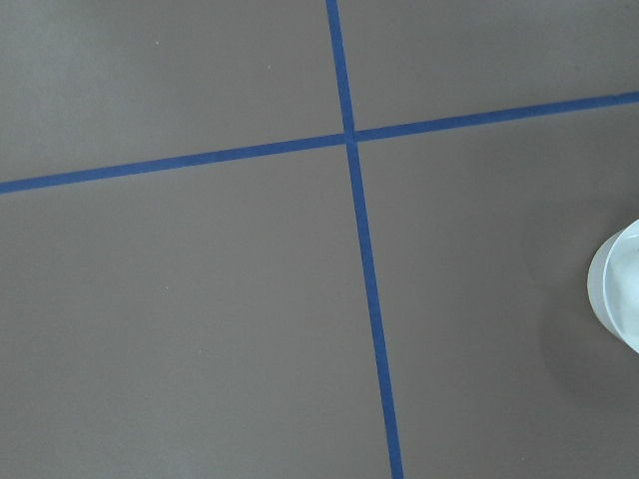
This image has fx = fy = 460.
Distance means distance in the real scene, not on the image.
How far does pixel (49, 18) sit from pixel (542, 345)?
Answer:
Approximately 52.8 cm.
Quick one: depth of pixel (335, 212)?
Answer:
It's about 40.6 cm away.
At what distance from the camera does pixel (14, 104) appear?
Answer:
42.0 cm from the camera.
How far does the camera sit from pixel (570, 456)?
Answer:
Maybe 38.8 cm.
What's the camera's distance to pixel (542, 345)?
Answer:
Maybe 39.4 cm.
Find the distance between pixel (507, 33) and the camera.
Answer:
Depth: 40.8 cm.
